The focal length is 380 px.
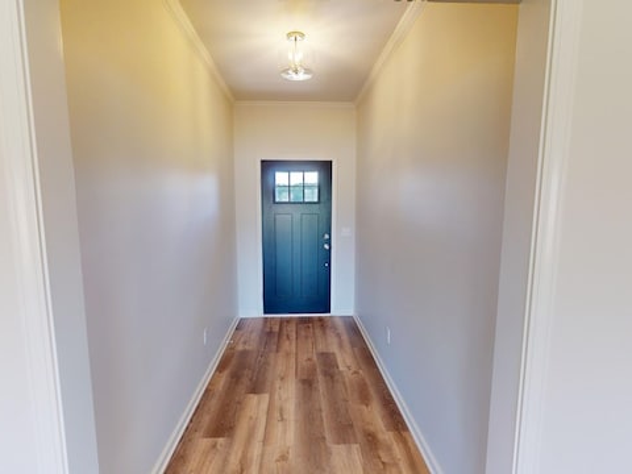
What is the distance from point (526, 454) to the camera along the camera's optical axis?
39.7 inches

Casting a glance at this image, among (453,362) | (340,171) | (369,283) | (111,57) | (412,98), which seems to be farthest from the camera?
(340,171)

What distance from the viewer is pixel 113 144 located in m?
1.51

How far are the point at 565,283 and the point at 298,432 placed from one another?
199 cm

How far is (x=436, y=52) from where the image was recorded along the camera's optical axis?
1970 mm

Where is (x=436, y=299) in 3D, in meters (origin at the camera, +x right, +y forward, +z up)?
(0.63, 1.98, -0.33)

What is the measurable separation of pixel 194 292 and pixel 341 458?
1449 mm

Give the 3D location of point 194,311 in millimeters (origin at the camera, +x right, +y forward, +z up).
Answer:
(-884, 2703, -539)

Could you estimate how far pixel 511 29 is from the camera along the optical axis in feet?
4.38

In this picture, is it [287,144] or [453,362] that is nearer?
[453,362]

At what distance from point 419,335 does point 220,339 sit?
2.11 meters

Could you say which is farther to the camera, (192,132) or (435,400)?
(192,132)

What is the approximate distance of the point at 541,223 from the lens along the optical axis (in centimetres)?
92

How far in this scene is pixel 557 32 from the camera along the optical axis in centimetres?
87

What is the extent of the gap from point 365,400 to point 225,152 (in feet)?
9.25

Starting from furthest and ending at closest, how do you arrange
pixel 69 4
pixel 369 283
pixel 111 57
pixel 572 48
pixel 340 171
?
pixel 340 171 → pixel 369 283 → pixel 111 57 → pixel 69 4 → pixel 572 48

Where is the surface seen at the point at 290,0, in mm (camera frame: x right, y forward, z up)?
(-149, 2148, 1353)

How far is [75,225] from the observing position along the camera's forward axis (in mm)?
887

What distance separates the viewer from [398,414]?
2620mm

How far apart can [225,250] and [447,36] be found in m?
2.89

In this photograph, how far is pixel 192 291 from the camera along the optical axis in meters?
2.66

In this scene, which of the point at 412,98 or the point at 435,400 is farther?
the point at 412,98

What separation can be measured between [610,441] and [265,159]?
413cm
